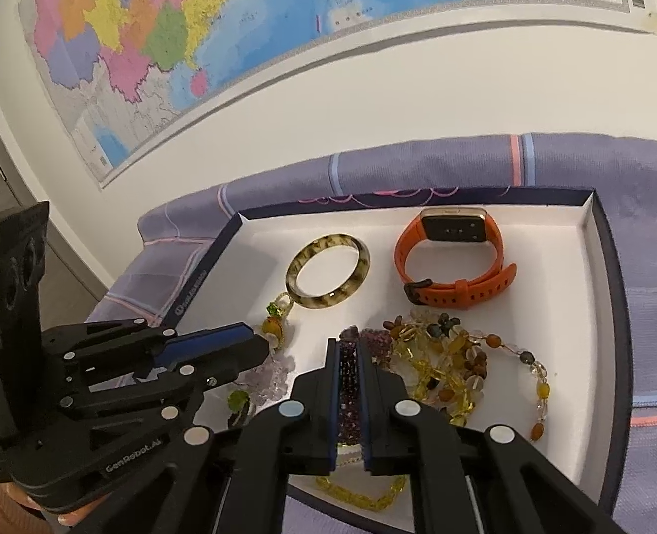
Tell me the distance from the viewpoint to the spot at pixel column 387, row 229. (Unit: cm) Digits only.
21.5

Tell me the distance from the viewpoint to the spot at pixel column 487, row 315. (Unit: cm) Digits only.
14.5

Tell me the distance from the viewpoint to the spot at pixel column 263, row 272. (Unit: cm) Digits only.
25.3

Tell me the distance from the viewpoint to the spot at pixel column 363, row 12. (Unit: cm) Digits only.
17.3

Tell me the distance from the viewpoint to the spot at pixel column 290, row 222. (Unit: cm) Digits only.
26.8

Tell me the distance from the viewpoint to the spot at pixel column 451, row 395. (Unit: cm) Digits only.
12.0

